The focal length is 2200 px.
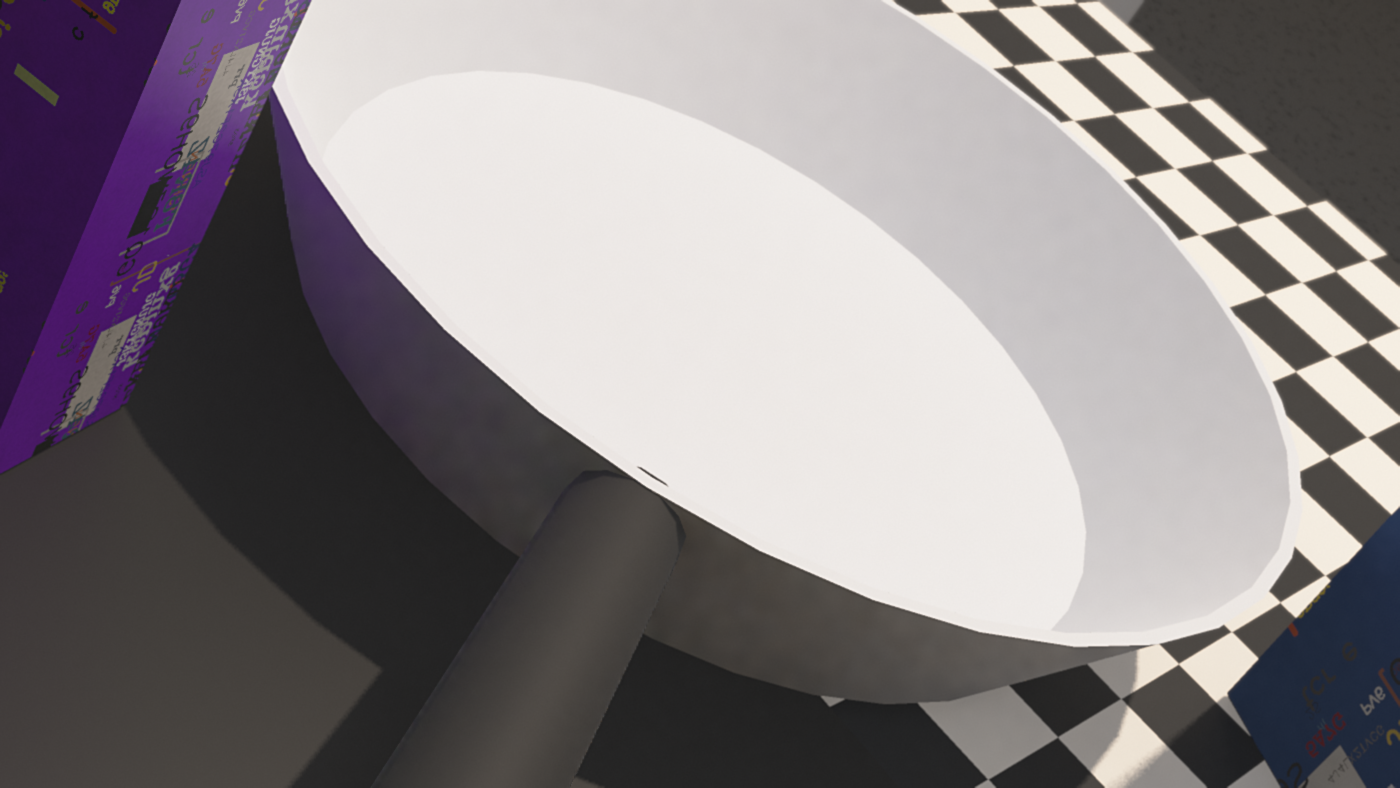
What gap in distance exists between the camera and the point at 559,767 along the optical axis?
0.907 feet

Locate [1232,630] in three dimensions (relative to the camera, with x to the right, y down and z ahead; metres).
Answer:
(0.121, 0.054, 0.500)

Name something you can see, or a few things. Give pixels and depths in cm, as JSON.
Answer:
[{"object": "pan", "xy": [765, 356], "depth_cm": 47.8}]

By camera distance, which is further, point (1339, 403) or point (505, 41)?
point (1339, 403)

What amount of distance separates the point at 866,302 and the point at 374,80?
12.6cm

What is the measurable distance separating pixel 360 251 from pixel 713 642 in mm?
93

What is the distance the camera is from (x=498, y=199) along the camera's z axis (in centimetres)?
47.3

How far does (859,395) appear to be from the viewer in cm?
48.5

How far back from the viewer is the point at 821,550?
43.4cm

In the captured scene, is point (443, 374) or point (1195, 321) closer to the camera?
point (443, 374)

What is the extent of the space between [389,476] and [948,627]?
104 mm

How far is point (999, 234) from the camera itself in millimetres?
544

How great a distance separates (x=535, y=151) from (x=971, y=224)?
117 millimetres

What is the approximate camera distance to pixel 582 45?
529 millimetres

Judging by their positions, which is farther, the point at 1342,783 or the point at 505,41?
the point at 505,41

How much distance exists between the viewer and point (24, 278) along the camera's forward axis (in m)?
0.322

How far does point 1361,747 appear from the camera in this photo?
445mm

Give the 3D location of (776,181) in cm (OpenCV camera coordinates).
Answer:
(1.9, -5.2, 54.2)
